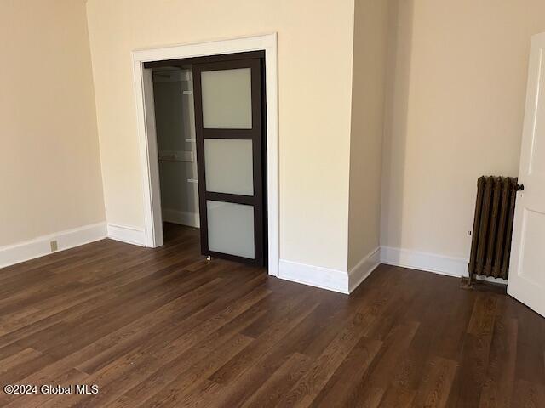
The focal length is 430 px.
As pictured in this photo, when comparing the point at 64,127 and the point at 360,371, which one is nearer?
the point at 360,371

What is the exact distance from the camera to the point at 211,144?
4.34 metres

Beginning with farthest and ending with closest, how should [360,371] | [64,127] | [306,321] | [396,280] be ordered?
[64,127], [396,280], [306,321], [360,371]

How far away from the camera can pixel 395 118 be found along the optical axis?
408 centimetres

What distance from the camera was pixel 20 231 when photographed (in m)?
4.52

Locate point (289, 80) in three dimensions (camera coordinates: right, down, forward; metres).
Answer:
(0.15, -1.05, 3.65)

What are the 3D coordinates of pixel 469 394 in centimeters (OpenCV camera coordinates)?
(108, 105, 235)

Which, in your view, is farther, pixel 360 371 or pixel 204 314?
pixel 204 314

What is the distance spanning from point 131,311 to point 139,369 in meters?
0.84

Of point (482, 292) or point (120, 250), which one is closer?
point (482, 292)

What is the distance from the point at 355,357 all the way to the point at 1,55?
4275 mm

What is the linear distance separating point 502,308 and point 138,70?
415cm

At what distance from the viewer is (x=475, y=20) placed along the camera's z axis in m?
3.60

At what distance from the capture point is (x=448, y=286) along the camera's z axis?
12.5 ft

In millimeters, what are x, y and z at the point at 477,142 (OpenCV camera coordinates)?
(1790, -540, 3746)

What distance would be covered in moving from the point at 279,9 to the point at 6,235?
11.5 feet

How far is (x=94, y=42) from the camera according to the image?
16.2 ft

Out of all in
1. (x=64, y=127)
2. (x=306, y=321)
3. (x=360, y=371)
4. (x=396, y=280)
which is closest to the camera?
(x=360, y=371)

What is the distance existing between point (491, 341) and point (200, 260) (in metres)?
2.80

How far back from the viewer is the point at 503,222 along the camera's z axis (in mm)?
3561

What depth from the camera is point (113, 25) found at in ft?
15.5

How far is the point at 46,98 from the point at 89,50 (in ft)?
2.62

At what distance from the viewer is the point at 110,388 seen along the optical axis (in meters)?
2.43
